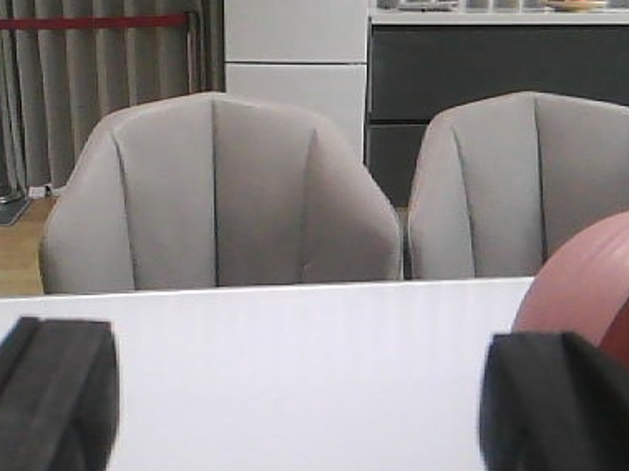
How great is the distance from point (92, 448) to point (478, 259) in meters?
1.147

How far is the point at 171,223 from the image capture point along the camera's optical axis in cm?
114.3

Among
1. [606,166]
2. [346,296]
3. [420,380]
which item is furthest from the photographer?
[606,166]

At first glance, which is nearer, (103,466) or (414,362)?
(103,466)

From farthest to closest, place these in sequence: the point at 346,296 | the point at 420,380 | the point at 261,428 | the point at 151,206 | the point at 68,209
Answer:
the point at 151,206 → the point at 68,209 → the point at 346,296 → the point at 420,380 → the point at 261,428

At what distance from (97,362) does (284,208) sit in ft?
3.483

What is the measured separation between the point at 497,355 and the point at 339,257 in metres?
1.026

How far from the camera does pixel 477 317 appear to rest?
0.844 meters

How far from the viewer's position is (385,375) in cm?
72.4

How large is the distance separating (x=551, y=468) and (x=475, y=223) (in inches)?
44.81

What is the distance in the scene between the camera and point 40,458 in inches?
3.23

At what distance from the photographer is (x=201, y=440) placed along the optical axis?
2.044ft

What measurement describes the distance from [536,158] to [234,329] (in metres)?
0.642

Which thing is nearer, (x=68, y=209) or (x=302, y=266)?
(x=68, y=209)

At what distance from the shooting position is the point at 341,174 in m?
1.138

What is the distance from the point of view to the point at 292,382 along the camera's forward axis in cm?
71.1

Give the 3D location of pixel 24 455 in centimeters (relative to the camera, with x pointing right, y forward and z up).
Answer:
(-2.9, 8.2, -2.2)

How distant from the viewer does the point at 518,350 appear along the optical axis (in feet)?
0.348

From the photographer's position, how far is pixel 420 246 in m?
1.118

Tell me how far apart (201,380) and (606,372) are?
2.095 ft

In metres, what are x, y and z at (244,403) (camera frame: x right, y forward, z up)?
(-0.057, 0.677, -0.137)

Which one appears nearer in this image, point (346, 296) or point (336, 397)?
point (336, 397)

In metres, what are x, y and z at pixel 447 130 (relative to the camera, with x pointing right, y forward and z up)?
(0.198, 1.217, 0.157)
